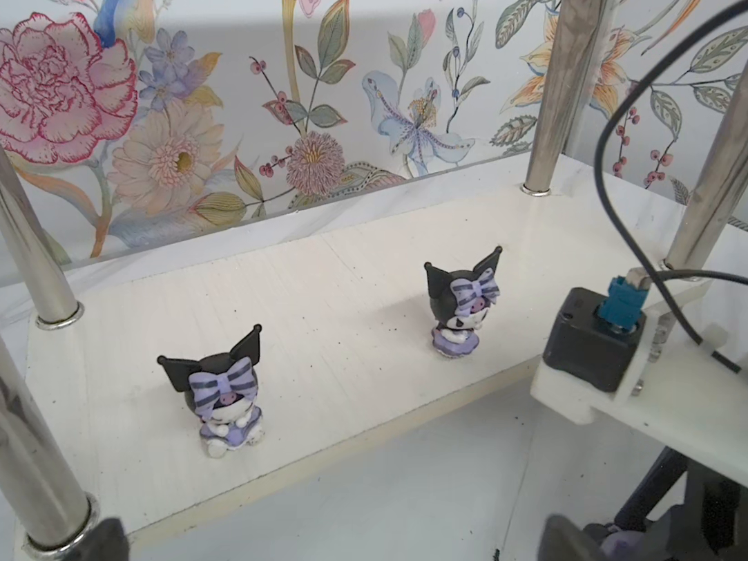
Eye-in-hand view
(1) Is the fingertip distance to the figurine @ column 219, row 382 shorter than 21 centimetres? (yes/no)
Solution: yes
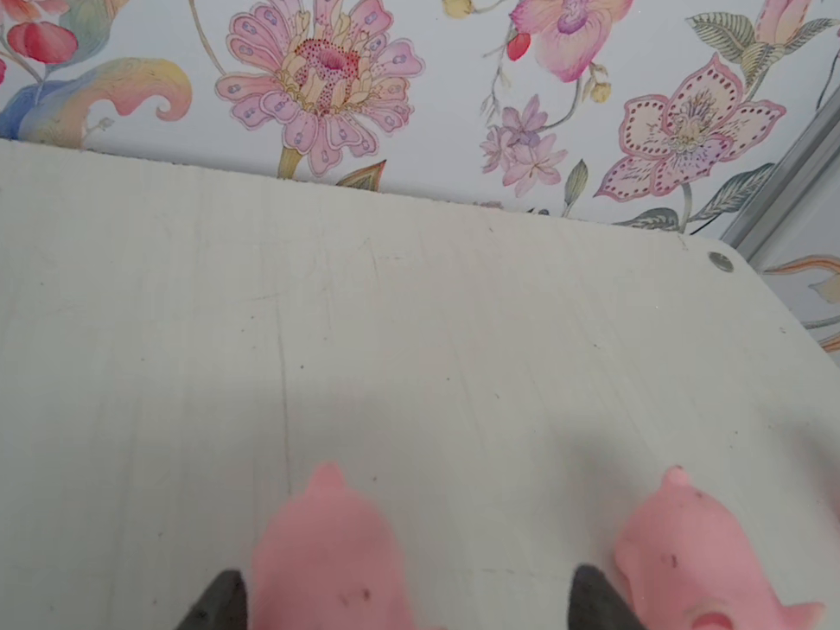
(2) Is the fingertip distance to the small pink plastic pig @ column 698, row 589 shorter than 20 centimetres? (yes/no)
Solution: yes
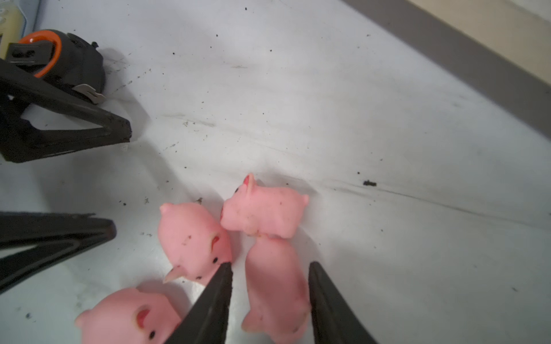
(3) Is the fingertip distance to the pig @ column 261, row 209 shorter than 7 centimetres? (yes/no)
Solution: yes
